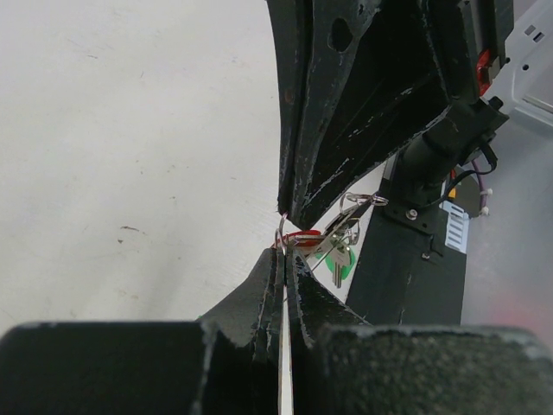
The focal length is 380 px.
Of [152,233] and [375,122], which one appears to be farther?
[152,233]

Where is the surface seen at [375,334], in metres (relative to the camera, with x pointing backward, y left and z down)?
(-0.033, -0.009, 0.011)

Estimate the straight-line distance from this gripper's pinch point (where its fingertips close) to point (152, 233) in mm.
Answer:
260

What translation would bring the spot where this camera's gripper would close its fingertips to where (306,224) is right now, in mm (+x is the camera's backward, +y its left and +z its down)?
(-9, -9, -13)

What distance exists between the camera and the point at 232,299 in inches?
3.67

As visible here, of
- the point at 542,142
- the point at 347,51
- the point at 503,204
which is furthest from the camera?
the point at 542,142

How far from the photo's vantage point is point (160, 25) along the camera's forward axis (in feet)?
1.803

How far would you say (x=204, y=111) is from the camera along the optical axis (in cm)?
47.8

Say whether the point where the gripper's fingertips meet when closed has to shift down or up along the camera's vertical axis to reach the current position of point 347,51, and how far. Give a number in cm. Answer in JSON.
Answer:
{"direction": "up", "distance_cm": 6.6}

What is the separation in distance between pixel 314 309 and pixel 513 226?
51.2cm

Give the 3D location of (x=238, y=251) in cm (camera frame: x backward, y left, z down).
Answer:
(-38.5, 3.9, 4.5)

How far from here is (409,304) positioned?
394 mm

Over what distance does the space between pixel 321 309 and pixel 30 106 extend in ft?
1.526

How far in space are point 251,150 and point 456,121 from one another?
0.234m

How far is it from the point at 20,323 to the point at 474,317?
0.441 m

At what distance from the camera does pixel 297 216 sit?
153mm

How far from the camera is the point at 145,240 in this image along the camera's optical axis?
1.216 feet

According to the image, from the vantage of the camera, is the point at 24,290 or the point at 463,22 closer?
the point at 463,22

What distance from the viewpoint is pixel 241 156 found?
453mm

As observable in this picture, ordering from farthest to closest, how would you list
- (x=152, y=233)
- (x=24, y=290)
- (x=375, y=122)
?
(x=152, y=233)
(x=24, y=290)
(x=375, y=122)

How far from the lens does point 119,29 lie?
20.72 inches

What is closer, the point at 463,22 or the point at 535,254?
the point at 463,22

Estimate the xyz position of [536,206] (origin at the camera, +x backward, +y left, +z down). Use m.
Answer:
(-0.520, -0.373, -0.002)

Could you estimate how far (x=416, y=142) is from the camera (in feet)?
1.506

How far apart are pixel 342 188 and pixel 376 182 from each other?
336 mm

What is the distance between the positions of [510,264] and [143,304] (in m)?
0.429

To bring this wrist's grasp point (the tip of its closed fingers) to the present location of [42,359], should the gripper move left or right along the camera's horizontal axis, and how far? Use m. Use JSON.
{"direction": "left", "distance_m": 0.024}
